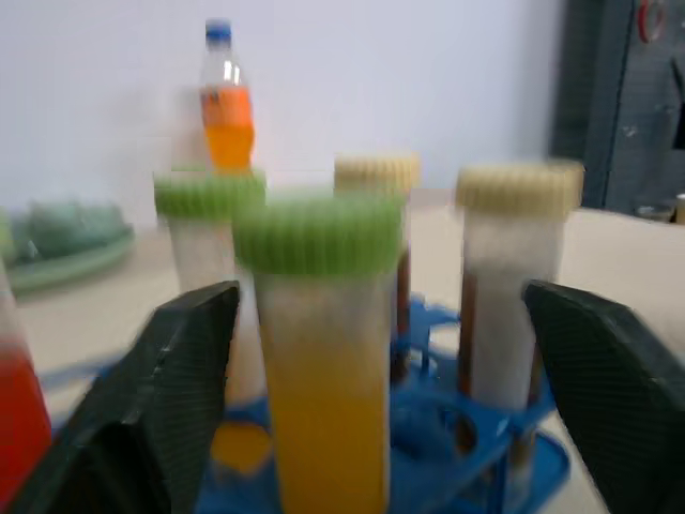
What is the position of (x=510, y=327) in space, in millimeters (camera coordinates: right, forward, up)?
(56, 143, -23)

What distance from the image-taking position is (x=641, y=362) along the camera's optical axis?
2.46 inches

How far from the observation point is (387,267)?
0.309 ft

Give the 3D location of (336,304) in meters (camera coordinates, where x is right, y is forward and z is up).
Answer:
(-0.002, 0.092, -0.010)

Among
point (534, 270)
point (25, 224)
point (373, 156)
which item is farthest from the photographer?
point (25, 224)

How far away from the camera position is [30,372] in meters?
0.128

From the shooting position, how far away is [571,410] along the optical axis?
0.079 meters

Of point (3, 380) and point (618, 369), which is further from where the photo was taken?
point (3, 380)

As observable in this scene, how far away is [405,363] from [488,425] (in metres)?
0.044

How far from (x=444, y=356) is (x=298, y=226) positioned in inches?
4.39

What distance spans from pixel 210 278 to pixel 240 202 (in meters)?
0.029

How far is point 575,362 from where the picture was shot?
0.078m

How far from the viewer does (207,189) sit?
0.437 feet

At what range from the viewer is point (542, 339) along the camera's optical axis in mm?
92

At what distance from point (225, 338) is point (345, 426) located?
3.6 centimetres

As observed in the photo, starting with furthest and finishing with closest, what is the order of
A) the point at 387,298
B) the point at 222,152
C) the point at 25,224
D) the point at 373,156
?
the point at 222,152 → the point at 25,224 → the point at 373,156 → the point at 387,298

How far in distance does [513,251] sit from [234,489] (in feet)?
0.352

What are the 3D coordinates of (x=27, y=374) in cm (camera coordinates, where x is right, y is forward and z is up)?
(-9.6, 12.6, -3.5)

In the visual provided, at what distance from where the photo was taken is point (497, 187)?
12.7 centimetres

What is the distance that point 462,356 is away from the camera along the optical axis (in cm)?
15.5

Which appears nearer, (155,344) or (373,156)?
(155,344)

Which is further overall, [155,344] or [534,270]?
[534,270]
